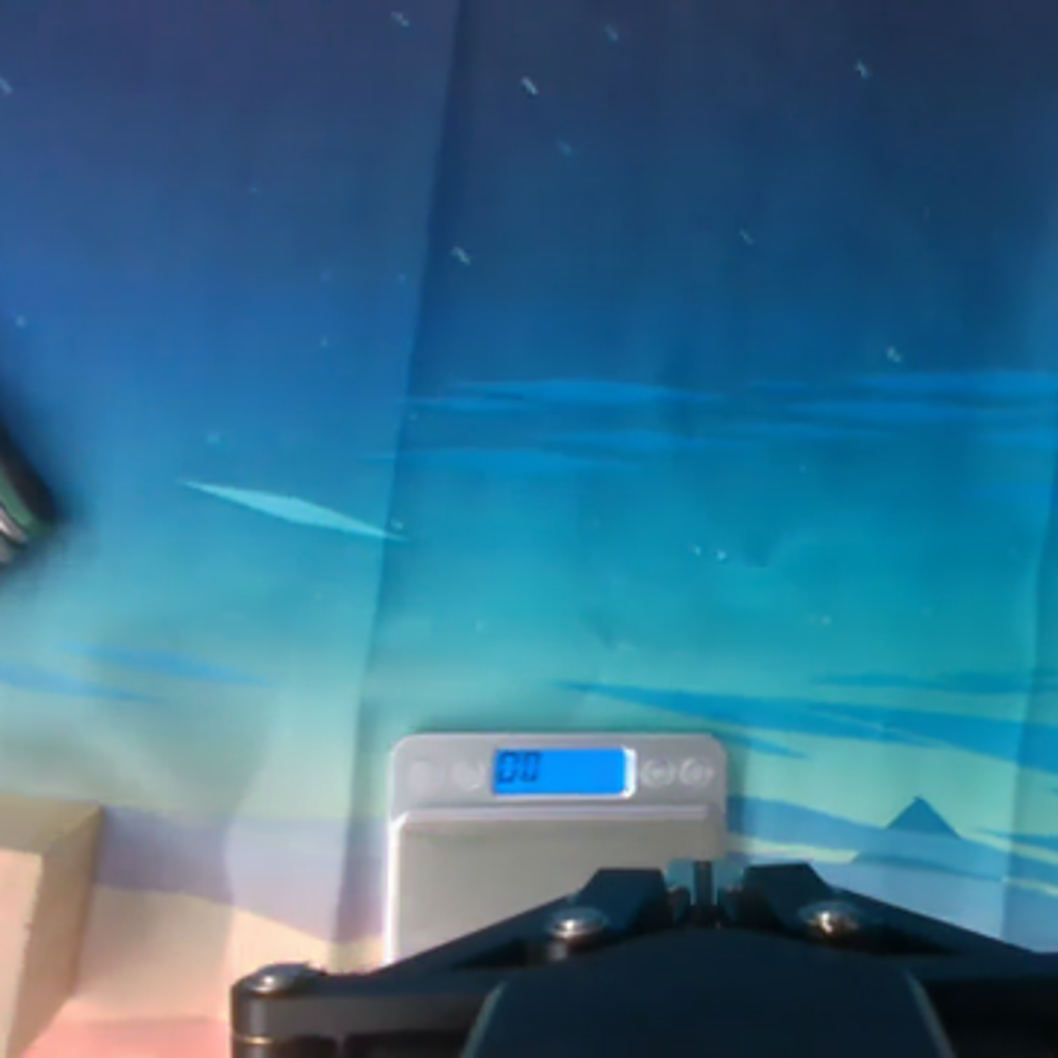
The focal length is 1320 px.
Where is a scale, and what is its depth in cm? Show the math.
Pixel: (521, 809)
Endpoints: (389, 846), (724, 846)
Apparent size = 724 - 389 = 335 px
True size: about 10.4 cm
Depth = focal length * true size / apparent size = 1320 * 10.4 / 335 = 41.0 cm
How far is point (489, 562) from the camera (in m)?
0.42
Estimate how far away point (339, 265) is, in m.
0.41
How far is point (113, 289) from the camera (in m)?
0.40
